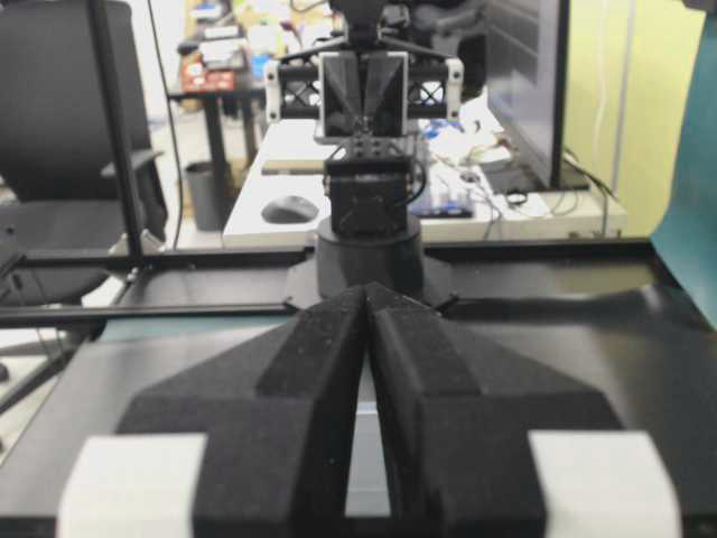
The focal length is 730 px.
Prompt: distance from camera to pixel (373, 274)? A rough figure will do.
Response: 69 cm

Prompt: Find the depth of pixel (25, 263). A rough figure will do.
Response: 89 cm

Prompt: Compute the depth of pixel (335, 265) in camera coordinates. A rough figure will do.
Response: 70 cm

Prompt: Seen from the camera, which is farther off, pixel (379, 222) or pixel (368, 29)?
Response: pixel (379, 222)

